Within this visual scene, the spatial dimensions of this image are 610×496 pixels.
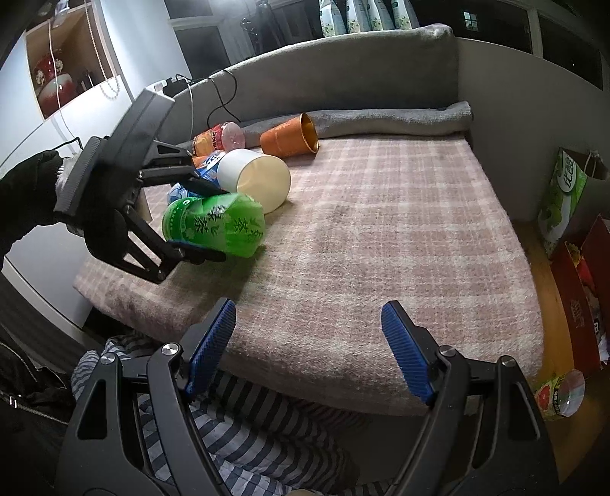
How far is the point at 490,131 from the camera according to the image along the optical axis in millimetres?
314

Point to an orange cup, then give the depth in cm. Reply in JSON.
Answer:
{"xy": [289, 136], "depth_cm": 33.9}

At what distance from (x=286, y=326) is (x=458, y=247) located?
15.9 cm

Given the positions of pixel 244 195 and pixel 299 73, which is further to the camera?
pixel 299 73

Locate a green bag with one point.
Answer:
[565, 194]

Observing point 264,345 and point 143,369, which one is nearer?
point 143,369

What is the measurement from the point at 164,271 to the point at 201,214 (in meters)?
0.063

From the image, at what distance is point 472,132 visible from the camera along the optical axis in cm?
33.4

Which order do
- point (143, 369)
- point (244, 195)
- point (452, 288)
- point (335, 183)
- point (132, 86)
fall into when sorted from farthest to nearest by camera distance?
point (132, 86) > point (335, 183) > point (244, 195) > point (452, 288) > point (143, 369)

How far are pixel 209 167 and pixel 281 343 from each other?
265mm

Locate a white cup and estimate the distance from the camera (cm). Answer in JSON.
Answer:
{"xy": [255, 177], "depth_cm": 25.3}

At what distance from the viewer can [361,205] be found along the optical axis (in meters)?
0.249

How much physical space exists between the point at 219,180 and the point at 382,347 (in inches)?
11.11

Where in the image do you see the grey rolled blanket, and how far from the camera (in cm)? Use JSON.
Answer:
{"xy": [381, 118], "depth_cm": 33.7}

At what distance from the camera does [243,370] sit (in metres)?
0.171

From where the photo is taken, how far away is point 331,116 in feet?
1.237

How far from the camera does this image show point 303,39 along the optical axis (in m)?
0.862

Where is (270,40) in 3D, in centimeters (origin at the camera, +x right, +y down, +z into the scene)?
(-19.1, -106.3, 89.6)

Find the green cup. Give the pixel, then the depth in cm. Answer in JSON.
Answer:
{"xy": [217, 225], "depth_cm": 19.3}

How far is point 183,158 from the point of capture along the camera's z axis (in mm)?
209

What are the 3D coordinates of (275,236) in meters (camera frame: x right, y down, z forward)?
(-0.032, -0.006, 0.249)

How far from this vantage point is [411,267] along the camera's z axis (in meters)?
0.179
